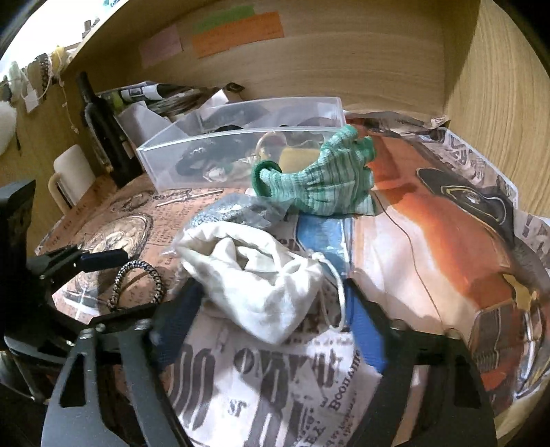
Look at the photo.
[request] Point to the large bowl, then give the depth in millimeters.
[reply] Large bowl not visible
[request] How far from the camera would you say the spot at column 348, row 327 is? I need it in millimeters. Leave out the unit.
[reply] 100
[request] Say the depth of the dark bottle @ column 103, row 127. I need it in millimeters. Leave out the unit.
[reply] 290
